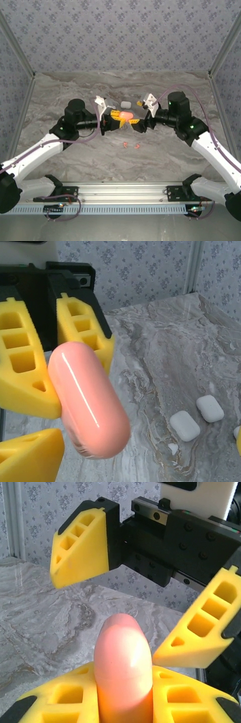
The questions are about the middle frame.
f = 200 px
**dist the case seen at (87, 399) to the brushed metal post seen at (192, 266)?
a) 165 cm
b) 85 cm**
b)

**how long is the thing, the case seen at (87, 399)
a) 8 cm
b) 3 cm
c) 2 cm
d) 5 cm**
d)

**the case seen at (87, 399), width
(in centimeters) No need to be exact.**
3 cm.

